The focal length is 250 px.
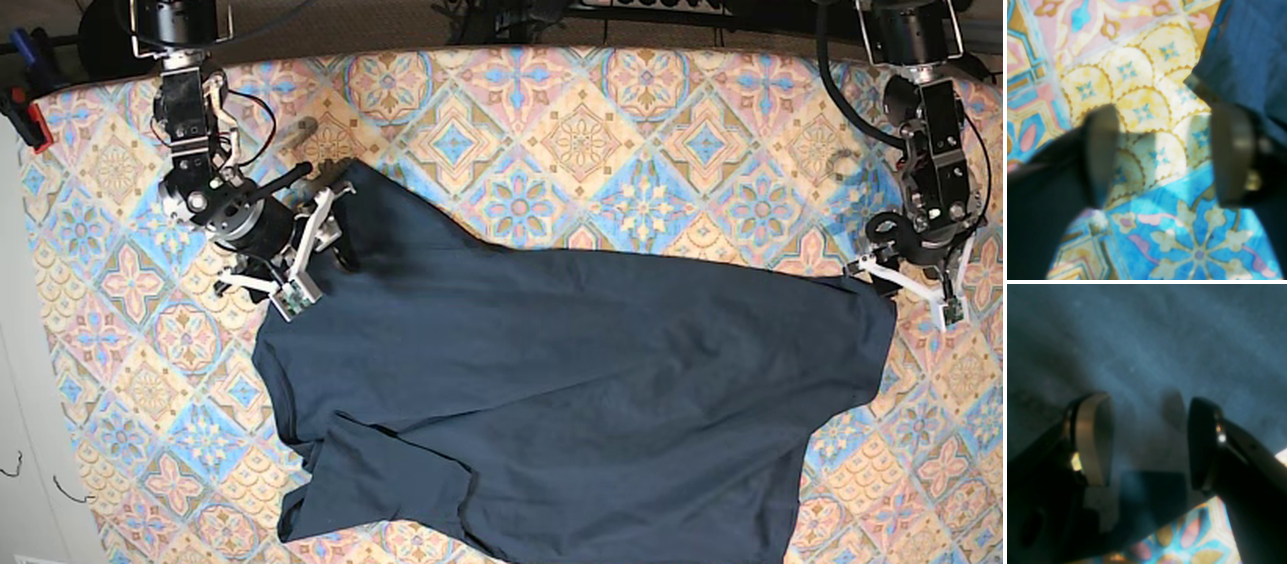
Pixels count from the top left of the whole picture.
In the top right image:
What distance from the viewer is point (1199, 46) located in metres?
0.145

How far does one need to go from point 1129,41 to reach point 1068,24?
0.042 m

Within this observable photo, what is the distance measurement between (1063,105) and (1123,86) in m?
0.040

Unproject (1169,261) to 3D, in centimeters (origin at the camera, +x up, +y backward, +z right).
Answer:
(-7.2, -14.5, 1.4)

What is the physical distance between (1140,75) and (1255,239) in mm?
118

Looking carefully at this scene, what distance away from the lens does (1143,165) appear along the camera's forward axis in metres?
0.150

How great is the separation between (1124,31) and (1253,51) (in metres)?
0.079

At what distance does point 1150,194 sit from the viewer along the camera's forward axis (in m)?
0.148

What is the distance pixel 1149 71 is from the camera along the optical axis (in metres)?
0.151

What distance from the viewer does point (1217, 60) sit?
0.141 m

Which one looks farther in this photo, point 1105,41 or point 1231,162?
point 1105,41

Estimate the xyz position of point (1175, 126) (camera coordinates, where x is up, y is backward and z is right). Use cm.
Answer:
(0.8, -14.7, 1.7)

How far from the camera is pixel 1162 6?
5.90 inches

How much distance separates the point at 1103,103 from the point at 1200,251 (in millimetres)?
106

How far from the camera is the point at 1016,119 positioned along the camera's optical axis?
0.166m

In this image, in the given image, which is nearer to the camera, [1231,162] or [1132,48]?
[1231,162]

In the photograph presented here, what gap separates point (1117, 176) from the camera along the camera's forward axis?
152 millimetres

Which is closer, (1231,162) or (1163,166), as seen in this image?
(1231,162)

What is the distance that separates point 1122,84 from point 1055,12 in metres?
0.065

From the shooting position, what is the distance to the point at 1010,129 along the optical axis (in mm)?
167

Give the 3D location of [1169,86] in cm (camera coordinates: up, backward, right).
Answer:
(3.3, -14.8, 1.4)
